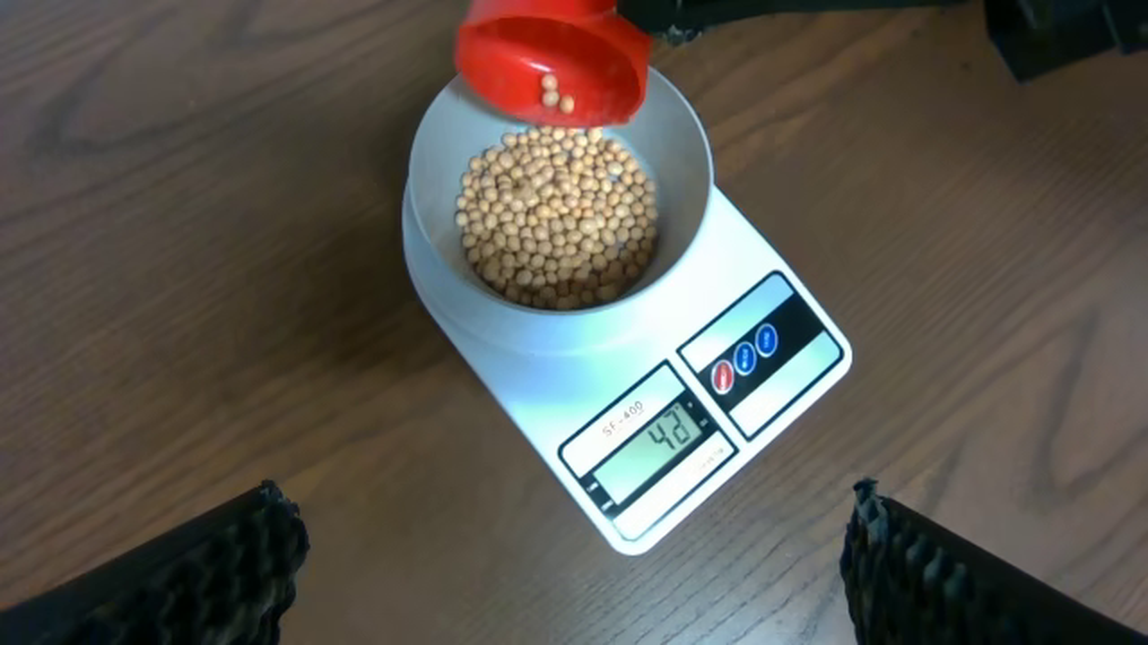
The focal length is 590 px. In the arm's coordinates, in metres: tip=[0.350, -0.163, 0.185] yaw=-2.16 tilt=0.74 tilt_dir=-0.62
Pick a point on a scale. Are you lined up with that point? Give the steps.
Scale: pixel (530, 389)
Going straight down, the gripper lands at: (563, 504)
Offset right in the image ≈ -0.016 m
Offset up in the image ≈ 0.051 m
Image right, in the arm's axes = (cos(yaw), sin(yaw)) = (cos(-2.16), sin(-2.16)) = (-0.556, -0.831)
Image up, in the arm's axes = (-sin(yaw), cos(yaw)) = (0.831, -0.556)
Move = offset right · image right + offset up · image up = -0.016 · (-0.556, -0.831) + 0.051 · (0.831, -0.556) = (0.051, -0.015) m
New position = tip + move = (0.350, -0.163) + (0.051, -0.015) = (0.401, -0.178) m
Length of the move = √(0.051² + (-0.015)²) = 0.053 m
Lined up (within 0.02 m)? 0.053 ≥ 0.02, so no
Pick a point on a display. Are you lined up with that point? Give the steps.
Display: pixel (662, 436)
Going straight down, the gripper lands at: (563, 504)
Offset right in the image ≈ 0.046 m
Offset up in the image ≈ 0.031 m
Image right, in the arm's axes = (cos(yaw), sin(yaw)) = (cos(-2.16), sin(-2.16)) = (-0.556, -0.831)
Image up, in the arm's axes = (-sin(yaw), cos(yaw)) = (0.831, -0.556)
Move = offset right · image right + offset up · image up = 0.046 · (-0.556, -0.831) + 0.031 · (0.831, -0.556) = (0.000, -0.055) m
New position = tip + move = (0.350, -0.163) + (0.000, -0.055) = (0.350, -0.218) m
Length of the move = √(0.000² + (-0.055)²) = 0.055 m
Lined up (within 0.02 m)? 0.055 ≥ 0.02, so no
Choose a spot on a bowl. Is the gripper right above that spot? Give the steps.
Bowl: pixel (691, 171)
Going straight down, the gripper lands at: (563, 504)
Offset right in the image ≈ 0.051 m
Offset up in the image ≈ 0.135 m
Image right, in the arm's axes = (cos(yaw), sin(yaw)) = (cos(-2.16), sin(-2.16)) = (-0.556, -0.831)
Image up, in the arm's axes = (-sin(yaw), cos(yaw)) = (0.831, -0.556)
Move = offset right · image right + offset up · image up = 0.051 · (-0.556, -0.831) + 0.135 · (0.831, -0.556) = (0.084, -0.117) m
New position = tip + move = (0.350, -0.163) + (0.084, -0.117) = (0.434, -0.280) m
Length of the move = √(0.084² + (-0.117)²) = 0.144 m
Lined up (within 0.02 m)? 0.144 ≥ 0.02, so no
